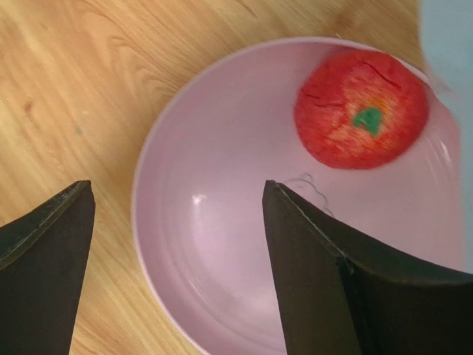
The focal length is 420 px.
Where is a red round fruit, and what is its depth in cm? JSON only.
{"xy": [361, 110], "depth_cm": 19.1}
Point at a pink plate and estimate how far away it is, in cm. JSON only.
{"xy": [222, 146], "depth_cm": 26.8}
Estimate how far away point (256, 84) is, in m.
0.261
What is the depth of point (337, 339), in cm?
7.9
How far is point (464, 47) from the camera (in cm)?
24.4
